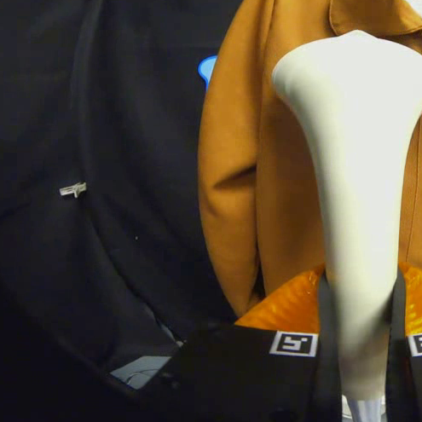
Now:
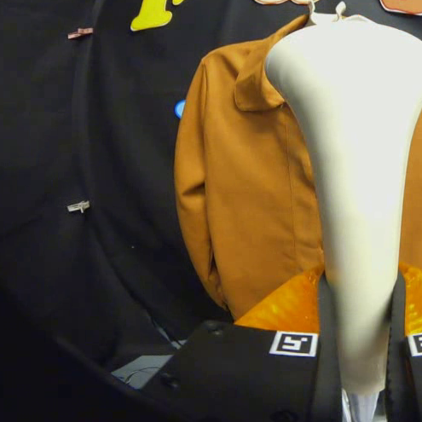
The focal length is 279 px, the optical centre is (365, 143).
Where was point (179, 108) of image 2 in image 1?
[206, 66]
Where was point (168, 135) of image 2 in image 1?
[187, 98]
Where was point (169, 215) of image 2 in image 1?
[182, 199]
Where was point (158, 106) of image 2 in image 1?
[177, 64]
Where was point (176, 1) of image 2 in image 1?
out of view
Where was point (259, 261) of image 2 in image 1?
hidden
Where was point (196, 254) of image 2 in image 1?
[227, 278]
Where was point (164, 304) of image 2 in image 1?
[172, 303]
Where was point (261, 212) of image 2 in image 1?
hidden
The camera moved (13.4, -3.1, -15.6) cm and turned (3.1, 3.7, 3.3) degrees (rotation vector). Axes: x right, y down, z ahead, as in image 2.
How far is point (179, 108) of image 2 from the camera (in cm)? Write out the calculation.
Match in image 1: (206, 66)
Lens distortion: too large to triangulate
Depth by eye ≈ 67.3 cm
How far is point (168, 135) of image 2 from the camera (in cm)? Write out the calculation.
Match in image 1: (187, 98)
Lens distortion: too large to triangulate
Depth by eye ≈ 67.3 cm
